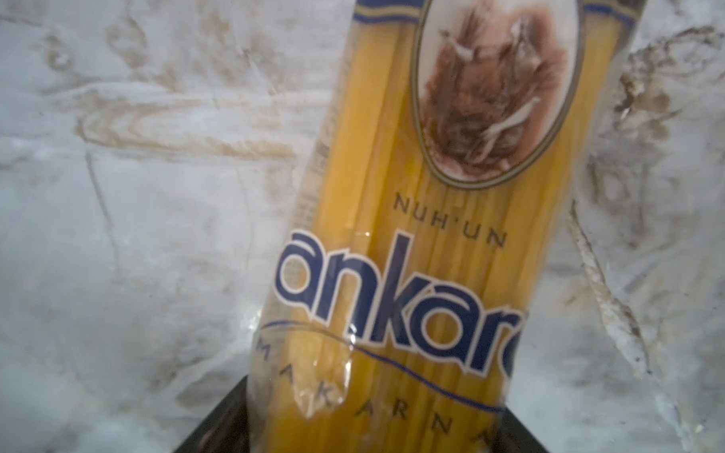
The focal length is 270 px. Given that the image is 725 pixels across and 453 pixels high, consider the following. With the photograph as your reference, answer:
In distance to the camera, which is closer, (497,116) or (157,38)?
(497,116)

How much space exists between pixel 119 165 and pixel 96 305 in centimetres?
4.6

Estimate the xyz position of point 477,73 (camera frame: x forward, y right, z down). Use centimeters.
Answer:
(6.3, 2.6, -3.3)

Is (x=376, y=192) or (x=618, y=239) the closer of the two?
(x=376, y=192)

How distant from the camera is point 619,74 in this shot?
9.5 centimetres

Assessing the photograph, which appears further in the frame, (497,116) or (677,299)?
(677,299)

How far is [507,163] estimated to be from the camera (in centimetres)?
6.4

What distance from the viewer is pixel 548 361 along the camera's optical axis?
9.5cm

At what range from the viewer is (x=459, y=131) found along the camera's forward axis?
0.064m

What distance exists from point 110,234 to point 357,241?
0.091m

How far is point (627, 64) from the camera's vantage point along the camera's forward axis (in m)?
0.095

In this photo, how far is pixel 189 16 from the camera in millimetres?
93

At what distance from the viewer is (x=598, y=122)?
9.4 centimetres

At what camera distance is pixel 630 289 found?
0.095 m

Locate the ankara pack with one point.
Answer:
(419, 276)

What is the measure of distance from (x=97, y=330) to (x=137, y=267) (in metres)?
0.025

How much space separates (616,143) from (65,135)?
18.8 cm

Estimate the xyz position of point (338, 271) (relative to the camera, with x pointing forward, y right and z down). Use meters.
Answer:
(0.061, -0.006, 0.010)
